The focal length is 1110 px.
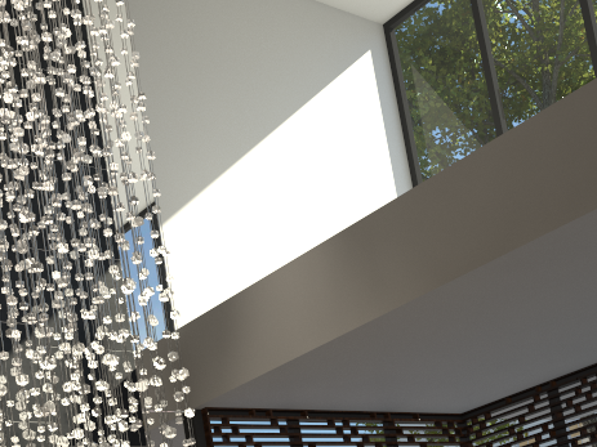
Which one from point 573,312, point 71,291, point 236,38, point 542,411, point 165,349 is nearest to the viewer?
point 71,291

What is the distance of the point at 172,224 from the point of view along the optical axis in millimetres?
7080

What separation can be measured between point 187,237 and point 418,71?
2.62 metres

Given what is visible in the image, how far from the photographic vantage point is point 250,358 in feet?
20.2

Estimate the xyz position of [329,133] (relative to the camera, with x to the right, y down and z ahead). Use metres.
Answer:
(0.23, -0.61, 8.30)

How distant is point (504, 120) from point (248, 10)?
1910 mm

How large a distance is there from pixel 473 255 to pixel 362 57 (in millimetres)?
4139

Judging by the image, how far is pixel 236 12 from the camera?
8172mm

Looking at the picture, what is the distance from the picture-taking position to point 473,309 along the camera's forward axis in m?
5.51

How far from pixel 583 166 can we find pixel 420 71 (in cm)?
433

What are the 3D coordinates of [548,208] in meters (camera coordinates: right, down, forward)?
(1.03, -0.07, 4.66)

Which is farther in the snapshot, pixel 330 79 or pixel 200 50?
pixel 330 79

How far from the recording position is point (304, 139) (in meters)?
8.11

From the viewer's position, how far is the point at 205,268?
710 centimetres

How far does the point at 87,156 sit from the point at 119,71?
160 centimetres

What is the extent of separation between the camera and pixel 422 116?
28.6ft

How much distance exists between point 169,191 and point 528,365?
2.45 m

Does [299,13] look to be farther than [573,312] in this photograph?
Yes

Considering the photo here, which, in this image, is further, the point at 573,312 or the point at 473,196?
the point at 573,312

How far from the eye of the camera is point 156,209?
5.27 m

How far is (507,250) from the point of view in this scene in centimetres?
480

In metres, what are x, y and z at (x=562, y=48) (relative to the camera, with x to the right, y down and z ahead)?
(1.76, -1.14, 7.74)

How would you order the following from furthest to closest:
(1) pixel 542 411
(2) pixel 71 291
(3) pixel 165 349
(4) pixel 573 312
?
(1) pixel 542 411 > (3) pixel 165 349 > (4) pixel 573 312 > (2) pixel 71 291
